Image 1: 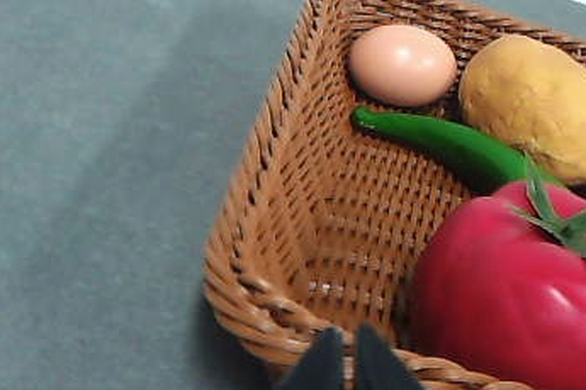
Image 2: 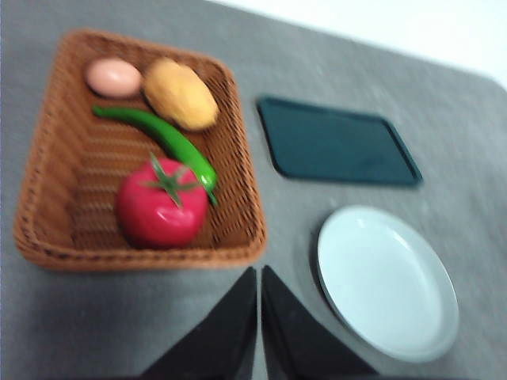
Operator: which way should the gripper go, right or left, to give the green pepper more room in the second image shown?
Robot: right
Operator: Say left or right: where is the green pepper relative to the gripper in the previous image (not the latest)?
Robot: right
